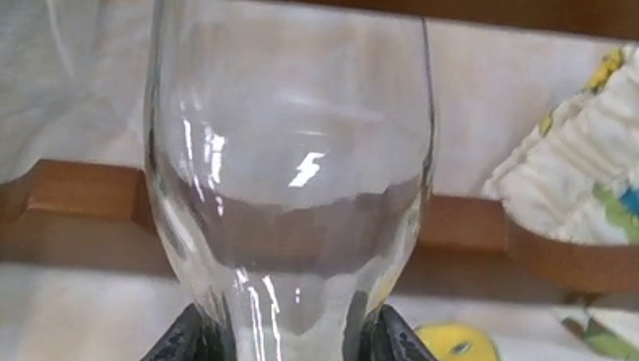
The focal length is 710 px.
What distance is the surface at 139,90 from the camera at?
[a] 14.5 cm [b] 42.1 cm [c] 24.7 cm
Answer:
c
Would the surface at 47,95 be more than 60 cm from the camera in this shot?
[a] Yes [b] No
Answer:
b
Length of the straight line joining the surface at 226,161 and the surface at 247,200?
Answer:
0.9 cm
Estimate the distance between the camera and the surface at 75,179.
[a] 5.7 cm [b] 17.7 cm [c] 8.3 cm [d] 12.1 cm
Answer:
b
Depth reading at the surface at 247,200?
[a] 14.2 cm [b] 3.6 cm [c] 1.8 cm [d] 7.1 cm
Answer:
a
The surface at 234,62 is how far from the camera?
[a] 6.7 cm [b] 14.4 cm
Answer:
b
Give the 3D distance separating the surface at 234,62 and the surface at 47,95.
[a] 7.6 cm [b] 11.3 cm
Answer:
b
